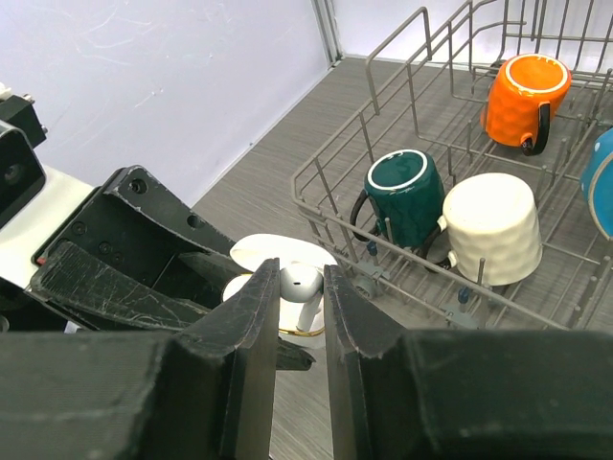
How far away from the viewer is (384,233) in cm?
46.1

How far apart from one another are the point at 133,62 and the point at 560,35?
658 mm

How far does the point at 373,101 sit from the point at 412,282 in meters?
0.230

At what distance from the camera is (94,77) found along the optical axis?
0.558 m

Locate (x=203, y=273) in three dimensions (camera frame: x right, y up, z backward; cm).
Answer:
(-5.8, -2.5, -21.0)

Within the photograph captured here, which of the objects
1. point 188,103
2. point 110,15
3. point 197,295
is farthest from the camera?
point 188,103

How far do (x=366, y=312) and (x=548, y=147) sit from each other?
0.539 m

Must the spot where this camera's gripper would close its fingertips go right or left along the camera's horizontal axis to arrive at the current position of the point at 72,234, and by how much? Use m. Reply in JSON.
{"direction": "left", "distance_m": 0.105}

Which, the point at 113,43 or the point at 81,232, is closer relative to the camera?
the point at 81,232

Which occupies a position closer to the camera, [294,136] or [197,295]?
[197,295]

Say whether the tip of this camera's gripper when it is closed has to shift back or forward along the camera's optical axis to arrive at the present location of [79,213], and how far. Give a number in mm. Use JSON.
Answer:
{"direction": "forward", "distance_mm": 24}

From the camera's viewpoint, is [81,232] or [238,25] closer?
[81,232]

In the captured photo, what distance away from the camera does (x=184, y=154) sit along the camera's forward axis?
71.9 centimetres

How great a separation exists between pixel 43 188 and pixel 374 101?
38.2 centimetres

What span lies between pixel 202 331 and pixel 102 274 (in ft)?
0.342

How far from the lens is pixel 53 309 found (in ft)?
0.572

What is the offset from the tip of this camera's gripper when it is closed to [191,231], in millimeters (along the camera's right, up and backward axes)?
(-57, 17, -41)

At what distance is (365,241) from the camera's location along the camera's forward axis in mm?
465

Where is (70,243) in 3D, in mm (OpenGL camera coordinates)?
(-101, -6, -158)

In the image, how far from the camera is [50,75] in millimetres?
517

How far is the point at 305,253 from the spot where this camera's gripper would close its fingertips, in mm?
17

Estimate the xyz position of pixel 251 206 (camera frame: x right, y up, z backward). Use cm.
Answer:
(-9.6, 3.9, -63.8)

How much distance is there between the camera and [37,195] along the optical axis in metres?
0.175

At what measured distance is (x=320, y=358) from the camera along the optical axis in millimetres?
442

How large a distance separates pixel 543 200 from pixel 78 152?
66.6 centimetres

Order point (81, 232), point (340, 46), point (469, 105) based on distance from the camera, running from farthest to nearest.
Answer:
point (340, 46) → point (469, 105) → point (81, 232)

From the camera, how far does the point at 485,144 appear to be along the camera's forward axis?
55.9cm
